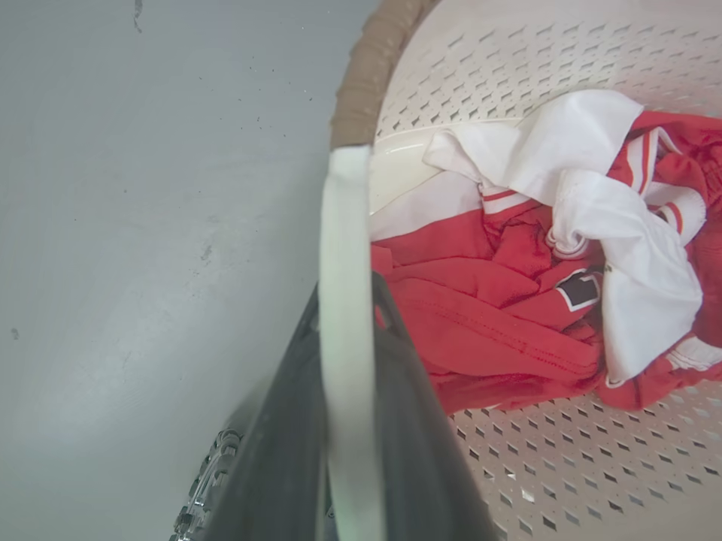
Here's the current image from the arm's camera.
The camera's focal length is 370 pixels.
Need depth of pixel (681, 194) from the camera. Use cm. 22.2 cm
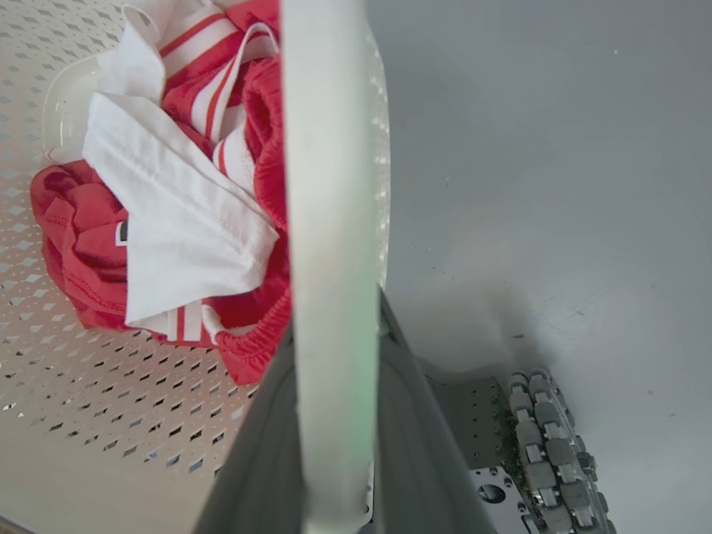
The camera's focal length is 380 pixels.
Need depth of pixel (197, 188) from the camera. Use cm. 17.7 cm
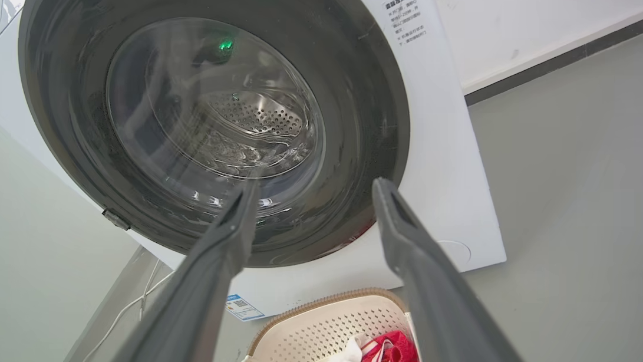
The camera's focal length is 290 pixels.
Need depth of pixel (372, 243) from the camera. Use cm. 52.7 cm
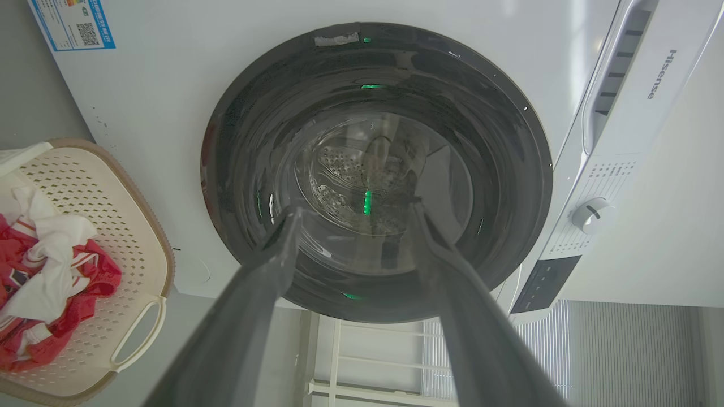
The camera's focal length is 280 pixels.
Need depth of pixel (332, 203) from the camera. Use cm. 50.5 cm
